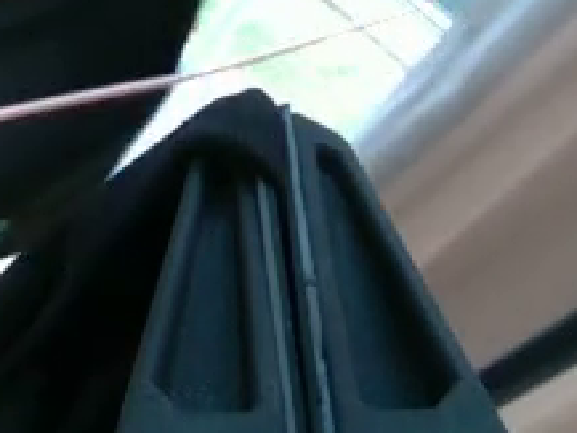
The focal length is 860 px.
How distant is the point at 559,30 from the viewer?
49.2 centimetres

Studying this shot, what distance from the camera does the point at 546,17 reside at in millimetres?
490

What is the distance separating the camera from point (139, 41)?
54.1cm

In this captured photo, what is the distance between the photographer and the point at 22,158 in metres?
0.573

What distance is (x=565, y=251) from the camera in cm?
59.7

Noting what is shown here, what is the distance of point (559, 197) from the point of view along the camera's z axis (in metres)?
0.592

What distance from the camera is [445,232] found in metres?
0.628

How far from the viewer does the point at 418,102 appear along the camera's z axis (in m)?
0.555

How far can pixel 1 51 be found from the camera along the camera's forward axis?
0.504 metres
